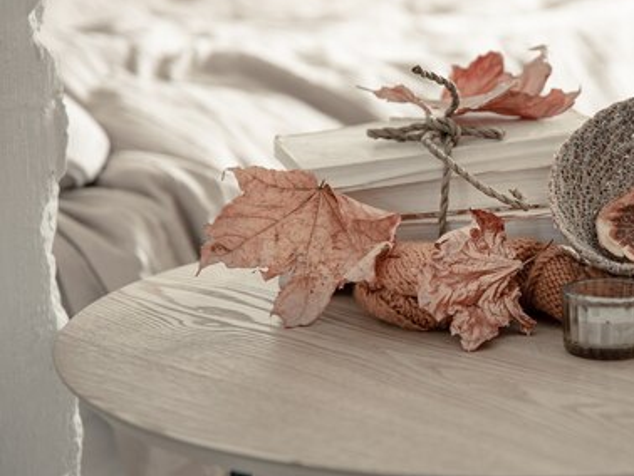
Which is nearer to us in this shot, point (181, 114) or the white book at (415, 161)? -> the white book at (415, 161)
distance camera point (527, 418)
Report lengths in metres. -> about 1.22 m
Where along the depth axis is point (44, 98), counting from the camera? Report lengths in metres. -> about 1.44 m
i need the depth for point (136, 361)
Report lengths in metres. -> about 1.32 m
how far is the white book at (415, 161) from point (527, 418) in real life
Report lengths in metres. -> about 0.28 m
